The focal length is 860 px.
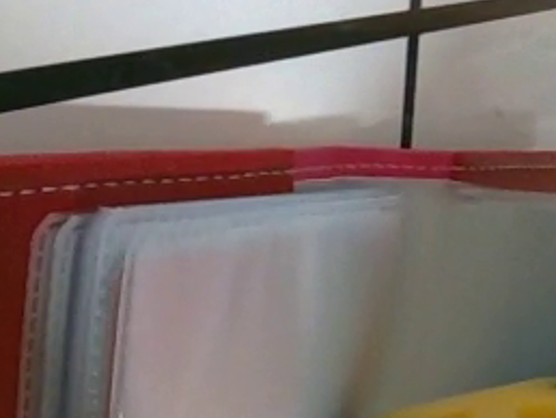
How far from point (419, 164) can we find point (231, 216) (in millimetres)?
55

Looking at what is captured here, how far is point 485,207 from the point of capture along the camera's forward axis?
0.14 meters

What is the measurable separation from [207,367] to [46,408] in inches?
0.93

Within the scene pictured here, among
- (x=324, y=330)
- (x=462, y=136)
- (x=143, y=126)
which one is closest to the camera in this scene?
(x=143, y=126)

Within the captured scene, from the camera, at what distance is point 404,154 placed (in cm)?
14.7

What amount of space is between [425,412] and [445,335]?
17 millimetres

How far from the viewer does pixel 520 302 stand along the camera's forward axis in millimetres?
153

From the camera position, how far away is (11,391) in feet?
0.28

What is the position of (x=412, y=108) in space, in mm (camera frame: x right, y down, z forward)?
(22, -16, 151)

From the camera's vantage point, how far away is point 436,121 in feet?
0.52

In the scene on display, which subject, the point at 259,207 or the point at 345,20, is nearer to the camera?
the point at 259,207

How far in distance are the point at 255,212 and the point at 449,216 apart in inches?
1.75

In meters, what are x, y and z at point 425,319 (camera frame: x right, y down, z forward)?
(0.024, 0.018, 0.145)

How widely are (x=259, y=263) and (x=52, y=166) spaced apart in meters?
0.03

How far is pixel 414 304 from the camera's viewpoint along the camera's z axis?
5.63 inches

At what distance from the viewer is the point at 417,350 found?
0.15m

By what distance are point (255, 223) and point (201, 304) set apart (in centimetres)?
1.3

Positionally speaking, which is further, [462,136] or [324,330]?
[462,136]

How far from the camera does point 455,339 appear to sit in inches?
5.85

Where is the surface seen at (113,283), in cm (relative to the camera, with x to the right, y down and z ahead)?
(-1.7, 0.8, 8.7)

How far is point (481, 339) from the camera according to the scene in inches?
5.94

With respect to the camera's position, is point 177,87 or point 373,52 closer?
point 177,87

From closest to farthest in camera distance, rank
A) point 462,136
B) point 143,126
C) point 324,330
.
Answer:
point 143,126 → point 324,330 → point 462,136
